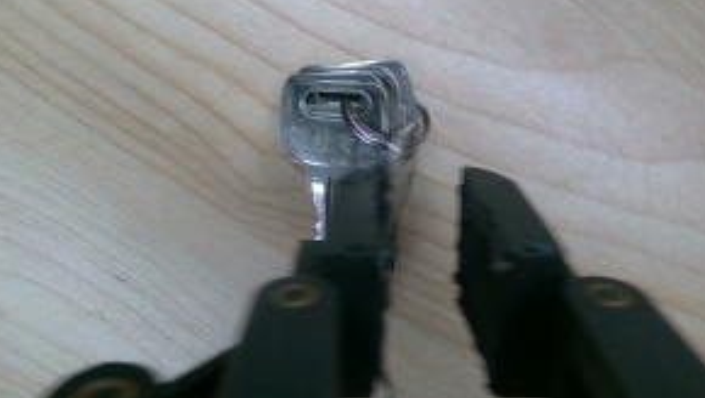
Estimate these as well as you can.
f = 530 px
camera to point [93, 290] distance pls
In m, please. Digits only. 0.131
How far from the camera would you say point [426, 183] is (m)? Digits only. 0.126
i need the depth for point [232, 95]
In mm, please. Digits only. 125
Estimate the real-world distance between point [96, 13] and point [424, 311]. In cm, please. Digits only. 10.5
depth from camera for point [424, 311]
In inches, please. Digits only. 5.1
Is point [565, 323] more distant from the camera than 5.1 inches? no
